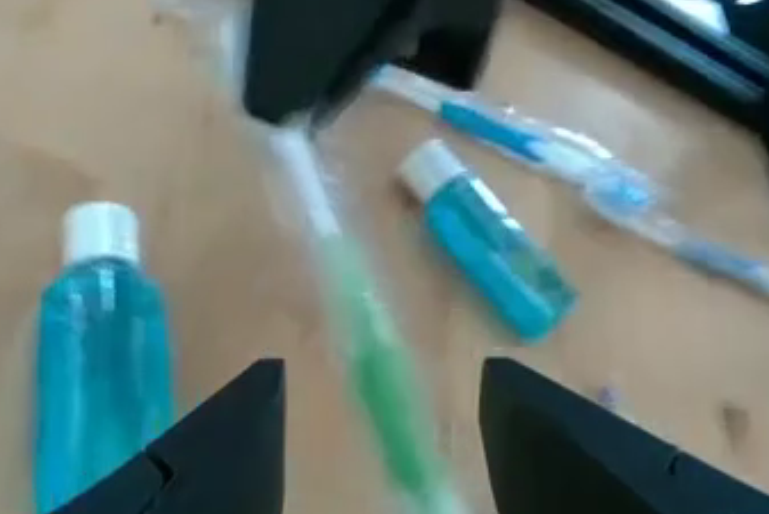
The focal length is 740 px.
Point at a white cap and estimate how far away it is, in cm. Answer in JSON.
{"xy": [101, 222], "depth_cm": 21.9}
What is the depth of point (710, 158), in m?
0.460
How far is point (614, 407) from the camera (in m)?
0.294
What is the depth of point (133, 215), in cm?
23.0
